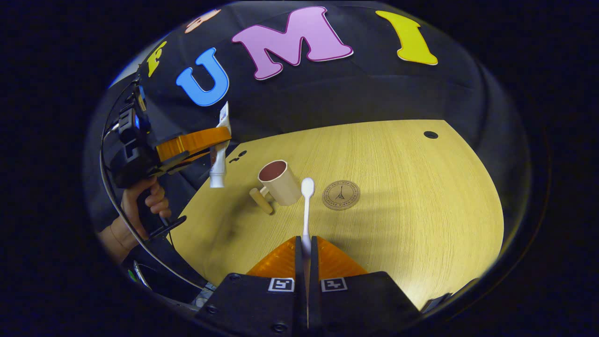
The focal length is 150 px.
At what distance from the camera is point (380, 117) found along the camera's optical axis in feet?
1.678

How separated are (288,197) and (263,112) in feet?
1.592

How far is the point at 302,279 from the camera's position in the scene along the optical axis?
0.240ft

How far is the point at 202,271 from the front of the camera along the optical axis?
0.877 feet

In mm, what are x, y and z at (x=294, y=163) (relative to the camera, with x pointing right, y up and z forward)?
(-23, 38, 509)

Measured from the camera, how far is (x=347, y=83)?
1.403 ft

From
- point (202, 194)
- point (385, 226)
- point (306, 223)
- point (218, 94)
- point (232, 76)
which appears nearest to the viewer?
point (306, 223)

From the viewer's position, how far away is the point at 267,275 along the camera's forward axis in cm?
7.5

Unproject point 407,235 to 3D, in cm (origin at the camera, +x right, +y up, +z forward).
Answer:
(18.8, -12.5, 19.6)

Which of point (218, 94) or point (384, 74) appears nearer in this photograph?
point (384, 74)

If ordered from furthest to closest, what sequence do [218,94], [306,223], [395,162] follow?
[218,94] > [395,162] > [306,223]

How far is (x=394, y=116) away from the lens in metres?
0.484

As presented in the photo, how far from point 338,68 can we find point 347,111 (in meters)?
0.208

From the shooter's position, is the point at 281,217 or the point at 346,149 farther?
the point at 346,149

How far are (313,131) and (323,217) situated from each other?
1.548 feet

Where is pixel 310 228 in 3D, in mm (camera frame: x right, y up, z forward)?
(20, -130, 296)

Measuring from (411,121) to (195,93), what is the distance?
0.984 m

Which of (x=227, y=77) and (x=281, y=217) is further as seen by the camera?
(x=227, y=77)

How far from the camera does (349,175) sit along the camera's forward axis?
0.372m

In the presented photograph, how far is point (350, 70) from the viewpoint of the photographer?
0.382 m

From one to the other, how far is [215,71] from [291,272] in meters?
0.748

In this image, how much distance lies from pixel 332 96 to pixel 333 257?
1.870 feet

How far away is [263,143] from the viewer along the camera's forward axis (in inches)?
30.18
